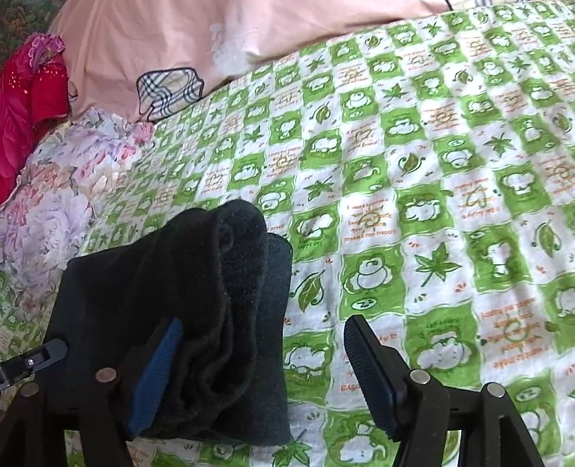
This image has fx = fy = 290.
Locate the pants with one point. Write none for anything that's not in the picture. -> (196, 310)
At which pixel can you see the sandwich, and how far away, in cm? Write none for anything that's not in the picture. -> none
